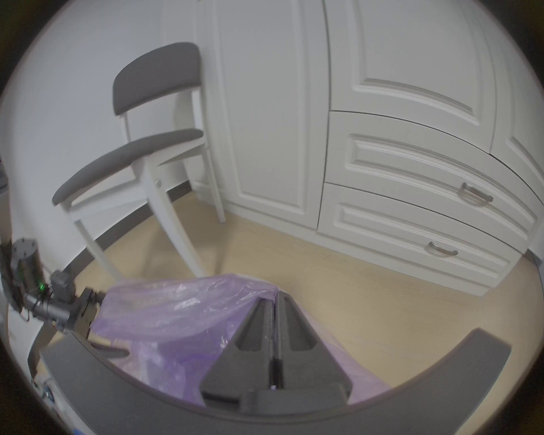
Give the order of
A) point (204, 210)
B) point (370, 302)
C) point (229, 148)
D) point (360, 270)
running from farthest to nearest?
point (204, 210) > point (229, 148) > point (360, 270) > point (370, 302)

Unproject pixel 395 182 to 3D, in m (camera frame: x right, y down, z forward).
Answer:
(0.292, -0.083, 0.280)

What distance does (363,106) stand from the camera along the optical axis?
9.19 inches

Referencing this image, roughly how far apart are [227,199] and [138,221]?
0.69m

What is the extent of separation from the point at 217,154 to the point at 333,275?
24.97 inches

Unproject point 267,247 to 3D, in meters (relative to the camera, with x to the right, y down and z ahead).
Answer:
(-0.015, 0.115, 0.569)

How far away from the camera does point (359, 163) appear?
0.31 metres

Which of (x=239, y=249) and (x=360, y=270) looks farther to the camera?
(x=239, y=249)

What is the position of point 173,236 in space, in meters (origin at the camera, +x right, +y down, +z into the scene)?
(-0.200, 0.037, 0.262)

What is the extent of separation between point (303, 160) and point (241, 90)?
288mm

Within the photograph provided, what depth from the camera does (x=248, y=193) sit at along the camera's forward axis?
23.61 inches

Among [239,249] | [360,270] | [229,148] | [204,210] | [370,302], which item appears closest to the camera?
[370,302]

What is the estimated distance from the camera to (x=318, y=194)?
1.386 ft

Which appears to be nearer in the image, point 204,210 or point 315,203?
point 315,203

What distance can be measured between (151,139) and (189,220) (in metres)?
0.65

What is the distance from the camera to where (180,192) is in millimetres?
993

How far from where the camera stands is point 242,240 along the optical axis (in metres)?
0.61

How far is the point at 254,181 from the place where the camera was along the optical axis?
538 millimetres

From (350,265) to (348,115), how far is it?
0.45m

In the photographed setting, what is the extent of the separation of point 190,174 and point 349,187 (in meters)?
0.83

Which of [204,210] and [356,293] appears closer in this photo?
[356,293]

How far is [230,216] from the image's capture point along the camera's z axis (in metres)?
0.75

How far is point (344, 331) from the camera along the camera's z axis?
300 mm
